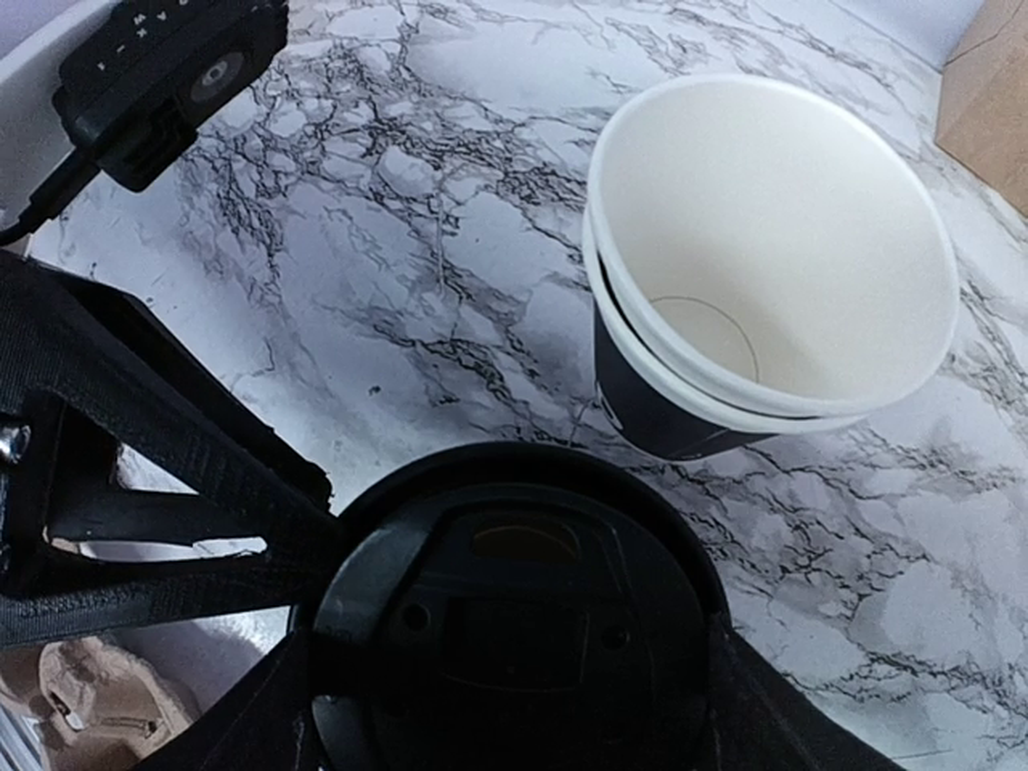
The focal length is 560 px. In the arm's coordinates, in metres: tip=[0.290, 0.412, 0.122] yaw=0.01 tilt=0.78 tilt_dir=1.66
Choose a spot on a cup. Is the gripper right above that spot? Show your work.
Cup: pixel (776, 252)
Where the gripper would land: (507, 661)
Offset right in the image ≈ 0.084 m
Offset up in the image ≈ 0.106 m
Image right, in the arm's axes = (cos(yaw), sin(yaw)) = (cos(0.01), sin(0.01)) = (1.000, 0.010)
Image up, in the arm's axes = (-sin(yaw), cos(yaw)) = (-0.010, 1.000)
Move = offset right × image right + offset up × image up = 0.084 × (1.000, 0.010) + 0.106 × (-0.010, 1.000) = (0.083, 0.107) m
Target = tip + move = (0.290, 0.412) + (0.083, 0.107) = (0.373, 0.519) m
Length of the move = √(0.083² + 0.107²) = 0.135 m
Lined up (within 0.02 m)? 0.135 ≥ 0.02, so no
